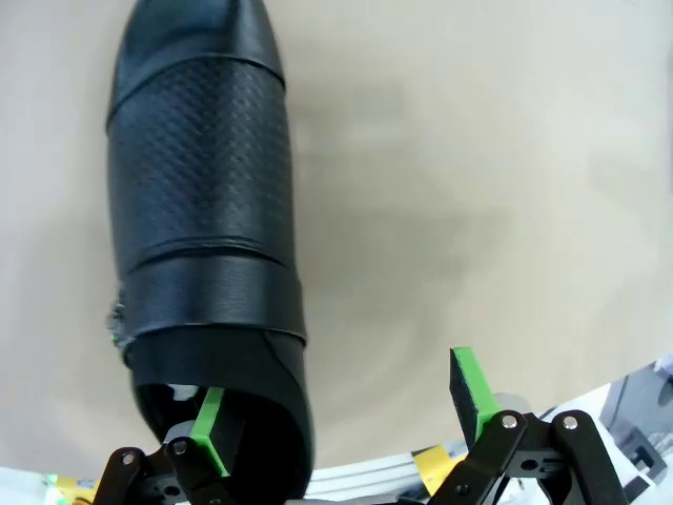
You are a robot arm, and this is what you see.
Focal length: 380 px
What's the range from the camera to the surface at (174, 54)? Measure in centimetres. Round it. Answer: About 12 centimetres.
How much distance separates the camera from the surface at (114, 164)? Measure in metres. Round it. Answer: About 0.13 metres from the camera.
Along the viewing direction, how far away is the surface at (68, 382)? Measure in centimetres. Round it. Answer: I'd estimate 20 centimetres.
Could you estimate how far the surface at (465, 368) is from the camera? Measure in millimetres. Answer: It's about 118 millimetres away.
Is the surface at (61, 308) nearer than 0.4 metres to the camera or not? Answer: yes
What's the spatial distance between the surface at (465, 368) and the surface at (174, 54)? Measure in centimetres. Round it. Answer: Around 16 centimetres.
